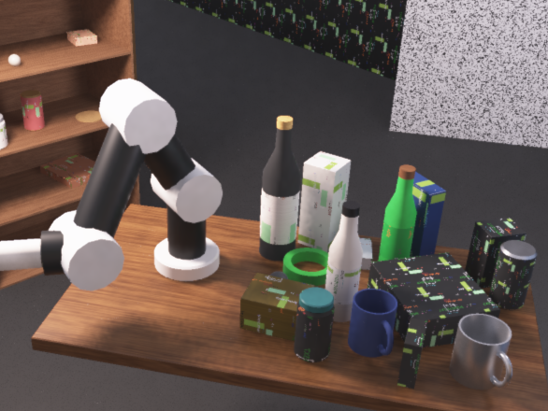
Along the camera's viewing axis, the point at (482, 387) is 1.27 m out.
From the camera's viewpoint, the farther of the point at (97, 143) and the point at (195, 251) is the point at (97, 143).
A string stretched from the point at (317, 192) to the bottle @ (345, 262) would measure 0.26 m.
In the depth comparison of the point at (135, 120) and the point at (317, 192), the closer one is the point at (135, 120).
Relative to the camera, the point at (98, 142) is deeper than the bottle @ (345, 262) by 1.54 m.
